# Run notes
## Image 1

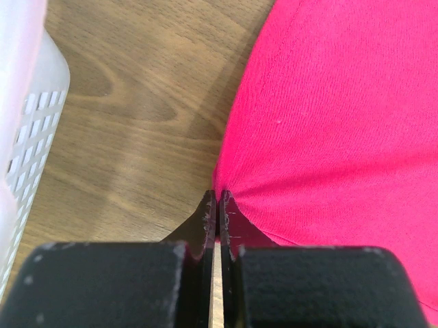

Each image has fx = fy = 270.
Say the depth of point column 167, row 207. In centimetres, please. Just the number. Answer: 15.4
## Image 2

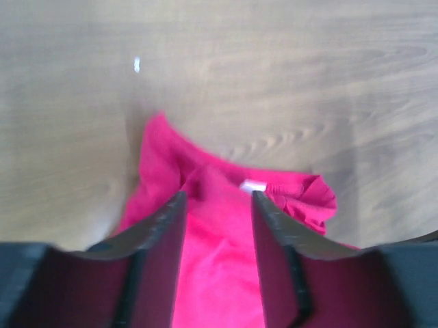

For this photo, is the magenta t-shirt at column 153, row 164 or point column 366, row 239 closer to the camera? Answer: magenta t-shirt at column 153, row 164
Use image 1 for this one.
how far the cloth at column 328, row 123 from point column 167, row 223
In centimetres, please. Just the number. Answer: 10.8
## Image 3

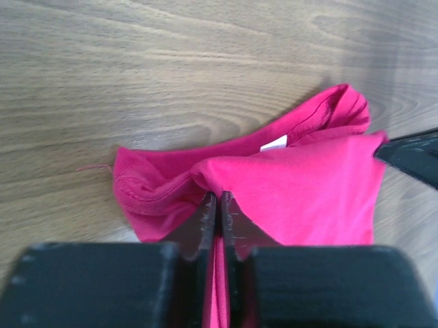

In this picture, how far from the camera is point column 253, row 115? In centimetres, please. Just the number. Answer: 18.4
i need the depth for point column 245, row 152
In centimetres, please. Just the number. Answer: 17.8
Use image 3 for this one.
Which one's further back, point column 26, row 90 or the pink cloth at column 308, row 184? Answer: pink cloth at column 308, row 184
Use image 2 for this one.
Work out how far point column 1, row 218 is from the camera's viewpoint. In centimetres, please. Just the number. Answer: 17.0
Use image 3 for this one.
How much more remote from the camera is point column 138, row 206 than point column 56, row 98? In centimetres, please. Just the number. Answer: 2.1
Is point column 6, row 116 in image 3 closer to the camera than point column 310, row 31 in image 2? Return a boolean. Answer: true
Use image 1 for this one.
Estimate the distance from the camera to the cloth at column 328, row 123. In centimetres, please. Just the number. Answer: 14.8
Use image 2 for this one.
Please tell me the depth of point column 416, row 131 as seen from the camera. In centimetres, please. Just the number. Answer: 40.7
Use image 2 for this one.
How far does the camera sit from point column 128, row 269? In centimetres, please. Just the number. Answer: 6.1
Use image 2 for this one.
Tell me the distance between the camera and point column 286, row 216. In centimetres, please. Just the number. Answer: 10.4
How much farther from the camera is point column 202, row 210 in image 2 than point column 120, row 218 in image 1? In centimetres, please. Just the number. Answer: 6.3
